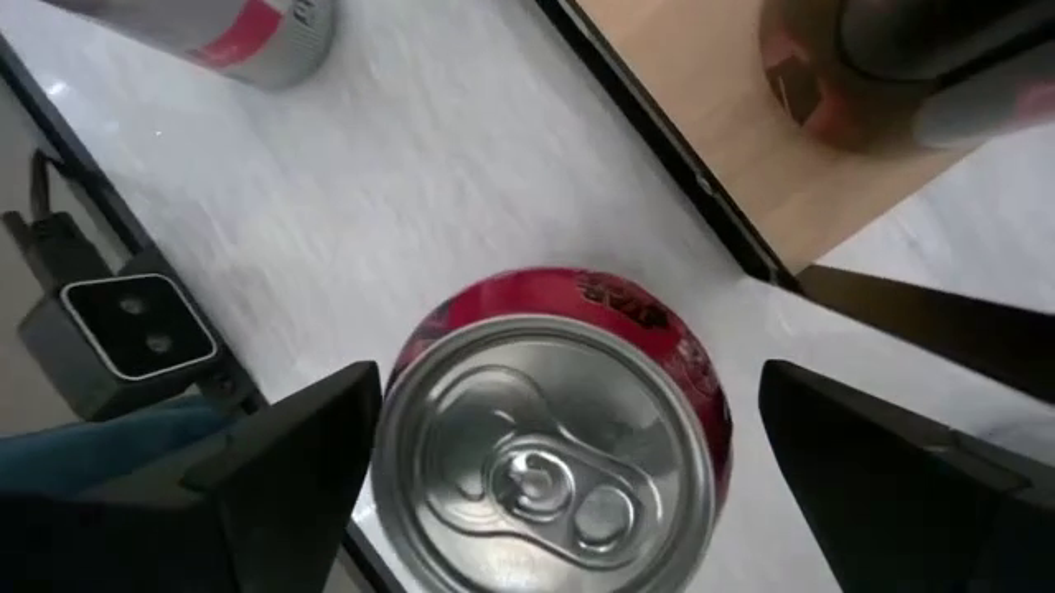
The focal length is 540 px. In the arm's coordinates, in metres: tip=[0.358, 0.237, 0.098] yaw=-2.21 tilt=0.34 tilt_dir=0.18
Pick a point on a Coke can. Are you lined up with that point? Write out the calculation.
Coke can: pixel (551, 478)
Spot straight below the gripper: (575, 387)
Error right in the image ≈ 0.001 m
Error up in the image ≈ -0.007 m
Image right, in the arm's axes = (cos(yaw), sin(yaw)) = (cos(-2.21), sin(-2.21)) = (-0.597, -0.803)
Image up, in the arm's axes = (-sin(yaw), cos(yaw)) = (0.803, -0.597)
Move = error right × image right + error up × image up = 0.001 × (-0.597, -0.803) + (-0.007) × (0.803, -0.597) = (-0.006, 0.003) m
Target = tip + move = (0.358, 0.237) + (-0.006, 0.003) = (0.352, 0.240) m
Distance to move = √((-0.006)² + 0.003²) = 0.007 m
Lined up (within 0.02 m)? 0.007 < 0.02, so yes
